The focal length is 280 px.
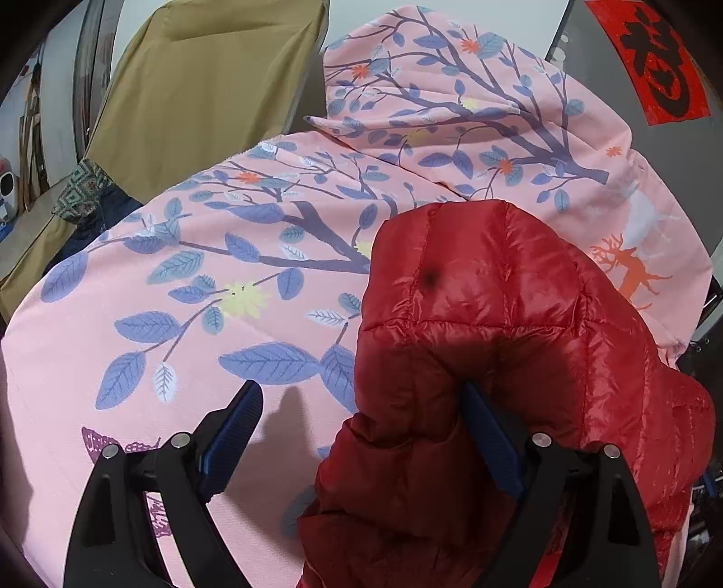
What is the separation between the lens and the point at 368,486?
91 millimetres

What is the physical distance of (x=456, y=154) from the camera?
14.43 inches

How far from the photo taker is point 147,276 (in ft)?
0.484

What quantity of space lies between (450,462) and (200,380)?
0.124 metres

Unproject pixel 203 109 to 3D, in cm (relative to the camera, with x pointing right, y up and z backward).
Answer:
(-28.5, 35.3, -33.7)

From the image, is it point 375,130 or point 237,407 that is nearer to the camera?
point 237,407

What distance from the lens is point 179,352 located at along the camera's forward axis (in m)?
0.127

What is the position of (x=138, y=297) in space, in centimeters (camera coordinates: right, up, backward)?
(-14.6, 0.6, -13.6)

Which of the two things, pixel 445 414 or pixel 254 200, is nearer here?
pixel 445 414

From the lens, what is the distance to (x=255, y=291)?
6.69 inches

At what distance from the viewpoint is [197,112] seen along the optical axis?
340mm

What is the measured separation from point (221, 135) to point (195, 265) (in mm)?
347

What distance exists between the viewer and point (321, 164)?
328 millimetres

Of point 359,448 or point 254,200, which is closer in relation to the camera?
point 359,448

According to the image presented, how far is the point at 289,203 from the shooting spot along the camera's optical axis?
20.9 centimetres

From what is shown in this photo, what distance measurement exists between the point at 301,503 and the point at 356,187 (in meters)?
0.319

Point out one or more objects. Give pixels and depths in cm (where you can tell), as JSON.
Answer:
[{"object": "soft pink leaf-printed sheet", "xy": [204, 281], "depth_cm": 16.2}, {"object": "tan cushion", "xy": [204, 82]}]

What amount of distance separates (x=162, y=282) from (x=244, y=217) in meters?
0.080
